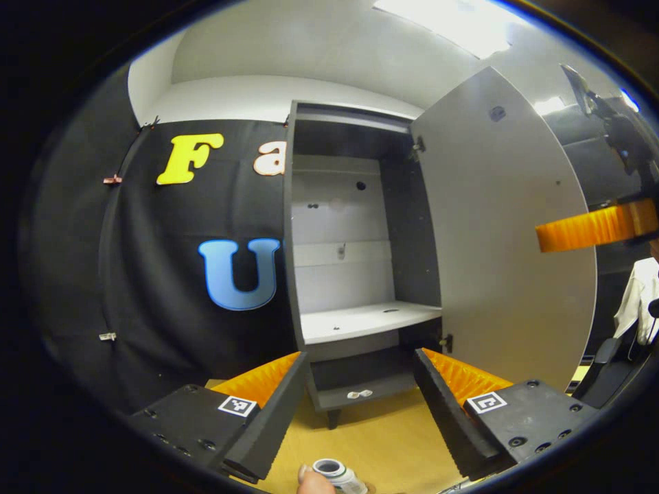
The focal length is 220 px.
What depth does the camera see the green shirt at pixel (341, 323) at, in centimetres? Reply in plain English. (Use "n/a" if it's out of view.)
n/a
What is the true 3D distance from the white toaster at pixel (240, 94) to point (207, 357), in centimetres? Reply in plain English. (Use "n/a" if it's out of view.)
n/a
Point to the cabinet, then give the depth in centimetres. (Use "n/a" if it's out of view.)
(359, 240), 74.5 cm
